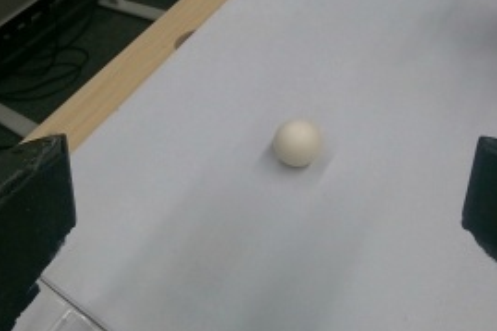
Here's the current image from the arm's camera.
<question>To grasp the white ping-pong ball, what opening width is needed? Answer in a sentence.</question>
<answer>Measured across, the white ping-pong ball comes to 0.040 metres.</answer>
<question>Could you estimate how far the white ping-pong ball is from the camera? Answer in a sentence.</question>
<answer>Relative to the camera, the white ping-pong ball sits at a depth of 0.330 metres.</answer>
